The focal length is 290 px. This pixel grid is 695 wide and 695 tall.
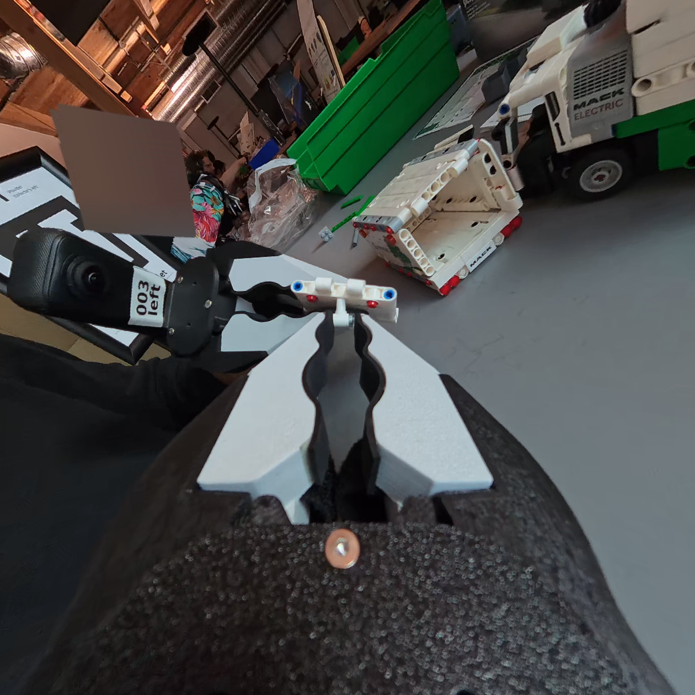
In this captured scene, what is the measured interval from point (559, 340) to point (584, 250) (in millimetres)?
61

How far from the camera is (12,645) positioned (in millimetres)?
148

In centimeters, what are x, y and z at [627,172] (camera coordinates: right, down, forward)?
(14.9, -9.3, 15.5)

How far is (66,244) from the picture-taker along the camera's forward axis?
0.149 m

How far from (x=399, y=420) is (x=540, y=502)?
3.4cm

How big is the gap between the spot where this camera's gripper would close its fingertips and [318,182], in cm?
47.5

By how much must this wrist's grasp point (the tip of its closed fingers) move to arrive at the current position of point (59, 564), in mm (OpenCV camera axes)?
(-175, 147, 25)

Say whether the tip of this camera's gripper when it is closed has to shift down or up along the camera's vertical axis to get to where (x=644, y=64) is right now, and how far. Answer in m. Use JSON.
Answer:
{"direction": "up", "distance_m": 0.101}

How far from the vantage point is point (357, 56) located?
2.739 meters

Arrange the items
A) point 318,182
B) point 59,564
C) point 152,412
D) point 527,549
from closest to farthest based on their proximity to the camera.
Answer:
point 527,549
point 59,564
point 152,412
point 318,182

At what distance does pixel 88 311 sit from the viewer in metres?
0.164

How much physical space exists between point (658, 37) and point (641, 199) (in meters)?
0.071

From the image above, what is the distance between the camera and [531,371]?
143mm

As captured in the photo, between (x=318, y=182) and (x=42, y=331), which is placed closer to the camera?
(x=318, y=182)

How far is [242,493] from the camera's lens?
0.062 meters

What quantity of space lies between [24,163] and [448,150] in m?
0.651

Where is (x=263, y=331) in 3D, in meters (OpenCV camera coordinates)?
(-0.052, -0.010, 0.180)

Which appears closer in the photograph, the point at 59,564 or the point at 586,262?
the point at 586,262

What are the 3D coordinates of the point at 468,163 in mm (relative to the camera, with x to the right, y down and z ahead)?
(77, -117, 185)

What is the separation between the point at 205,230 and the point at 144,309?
2.671 ft

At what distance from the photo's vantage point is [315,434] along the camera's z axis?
7.4 cm

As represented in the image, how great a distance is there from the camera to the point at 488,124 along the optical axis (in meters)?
0.297

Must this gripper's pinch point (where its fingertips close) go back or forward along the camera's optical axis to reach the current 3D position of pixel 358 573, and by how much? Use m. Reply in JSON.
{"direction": "back", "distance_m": 0.106}

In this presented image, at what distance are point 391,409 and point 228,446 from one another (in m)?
0.043

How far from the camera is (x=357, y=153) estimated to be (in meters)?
0.484

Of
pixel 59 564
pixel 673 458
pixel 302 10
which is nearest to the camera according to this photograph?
pixel 673 458

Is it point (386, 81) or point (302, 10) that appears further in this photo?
point (302, 10)
